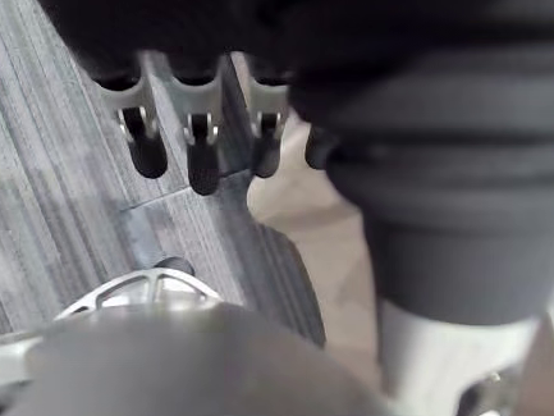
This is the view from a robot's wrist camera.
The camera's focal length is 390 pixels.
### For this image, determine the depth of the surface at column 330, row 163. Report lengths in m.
0.071 m

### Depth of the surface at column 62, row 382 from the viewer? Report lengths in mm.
87 mm

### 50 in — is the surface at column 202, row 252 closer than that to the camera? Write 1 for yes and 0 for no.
1

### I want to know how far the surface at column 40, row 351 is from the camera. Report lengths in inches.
4.1 in

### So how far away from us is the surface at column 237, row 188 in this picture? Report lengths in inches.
25.1 in

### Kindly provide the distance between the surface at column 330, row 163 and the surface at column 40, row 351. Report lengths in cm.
9.8 cm

